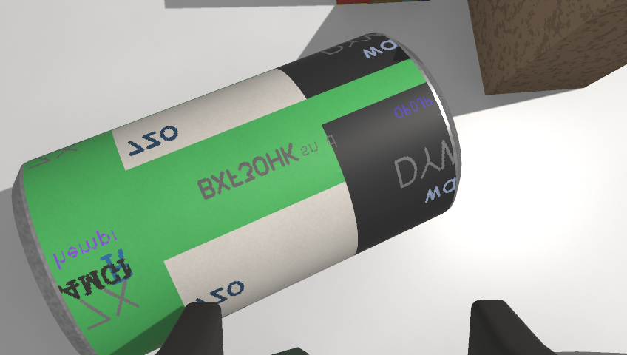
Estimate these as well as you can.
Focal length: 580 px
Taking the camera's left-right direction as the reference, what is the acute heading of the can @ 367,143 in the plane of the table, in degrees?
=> 25 degrees
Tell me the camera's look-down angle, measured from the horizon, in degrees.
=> 75 degrees
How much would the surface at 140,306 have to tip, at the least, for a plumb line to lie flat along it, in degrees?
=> 50 degrees
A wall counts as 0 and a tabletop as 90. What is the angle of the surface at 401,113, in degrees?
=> 89 degrees
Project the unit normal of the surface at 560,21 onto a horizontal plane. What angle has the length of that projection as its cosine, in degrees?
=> 0 degrees
